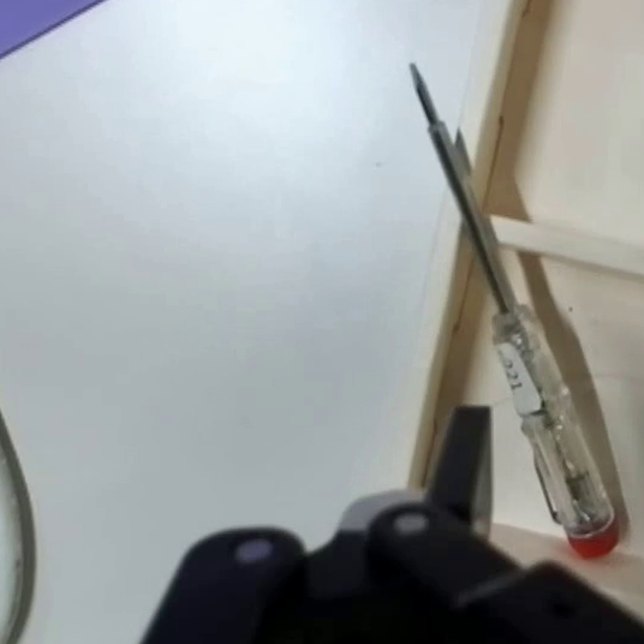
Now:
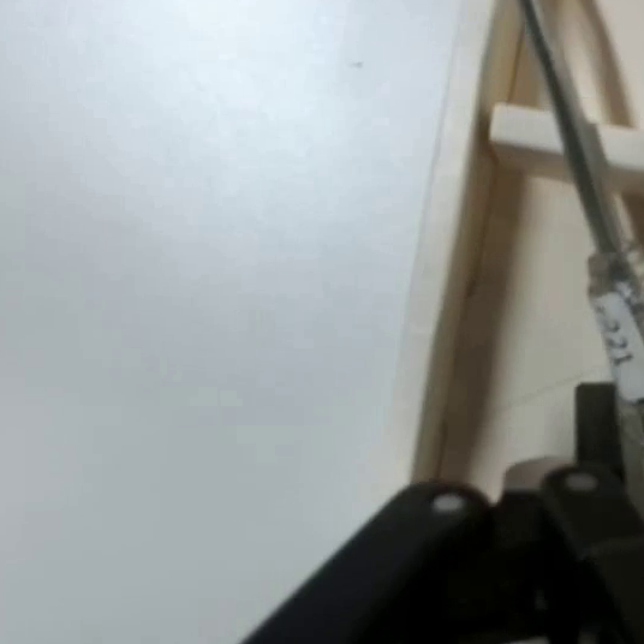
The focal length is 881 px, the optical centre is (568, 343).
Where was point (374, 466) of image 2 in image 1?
[383, 448]
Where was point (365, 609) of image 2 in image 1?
on the gripper
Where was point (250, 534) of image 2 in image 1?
[292, 494]
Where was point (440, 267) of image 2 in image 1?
[435, 321]
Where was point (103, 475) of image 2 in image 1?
[186, 450]
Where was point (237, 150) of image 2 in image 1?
[288, 222]
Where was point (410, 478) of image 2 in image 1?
[411, 463]
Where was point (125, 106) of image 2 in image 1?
[207, 187]
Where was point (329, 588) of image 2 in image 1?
on the gripper
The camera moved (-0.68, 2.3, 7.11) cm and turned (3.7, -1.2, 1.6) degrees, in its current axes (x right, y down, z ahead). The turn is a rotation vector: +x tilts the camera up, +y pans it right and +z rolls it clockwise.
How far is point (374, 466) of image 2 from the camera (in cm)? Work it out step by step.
Same point in image 1: (383, 448)
Lens distortion: small
Without the rotation = (383, 448) rotated by (-3.7, 1.2, -1.6) degrees = (404, 511)
Parallax in y = 511 - 466 = 45 px
Pixels from centre = 511 - 343 = 168 px
Depth = (focal length × move down - pixels from centre × move ahead) / parallax = (881 × 2.3 - 168 × 7.11) / 45 = (2026.3 - 1194.48) / 45 = 831.82 / 45 = 18.5 cm
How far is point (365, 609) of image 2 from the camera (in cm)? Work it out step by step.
Same point in image 1: it moves with the camera, so can't triangulate
Depth by eye ≈ 9.7 cm
